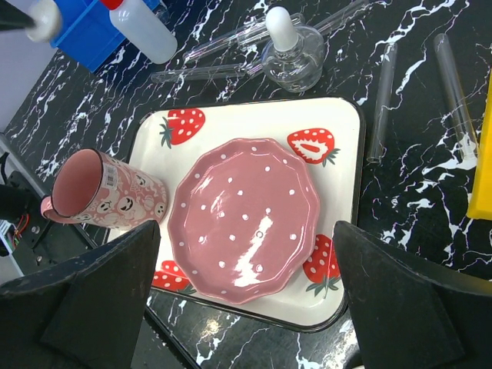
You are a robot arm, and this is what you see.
Would shoving the pink cup leftward bring it closer to the middle of the picture?
No
Is the strip of image to the left of the pink cup wider than the strip to its right?
No
